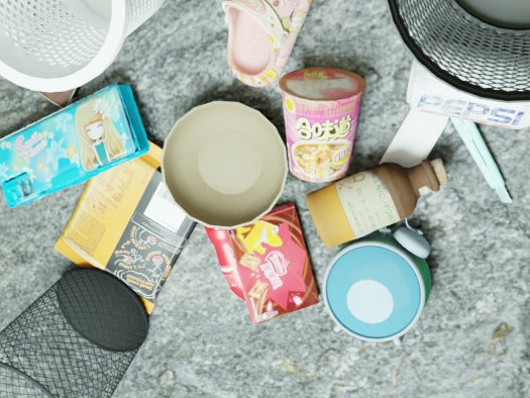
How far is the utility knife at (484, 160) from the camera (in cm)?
104.2
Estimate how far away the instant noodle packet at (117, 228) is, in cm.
120.7
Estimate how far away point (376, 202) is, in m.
1.01
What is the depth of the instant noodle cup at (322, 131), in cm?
105.4
